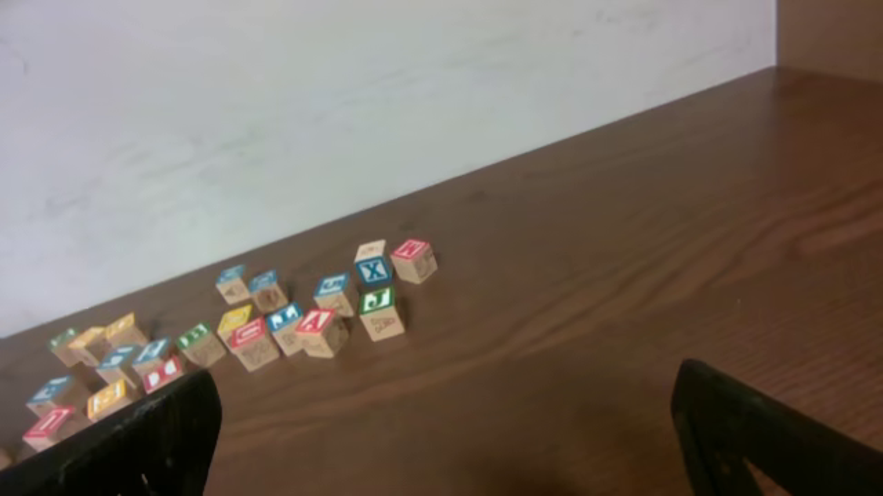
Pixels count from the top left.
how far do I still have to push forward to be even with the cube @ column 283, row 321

~259 mm

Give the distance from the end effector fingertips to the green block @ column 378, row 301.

~287 mm

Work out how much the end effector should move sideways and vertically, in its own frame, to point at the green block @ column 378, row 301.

51 mm to the left, then 127 mm down

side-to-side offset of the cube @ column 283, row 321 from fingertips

138 mm to the left

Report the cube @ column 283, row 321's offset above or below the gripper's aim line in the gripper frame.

154 mm down

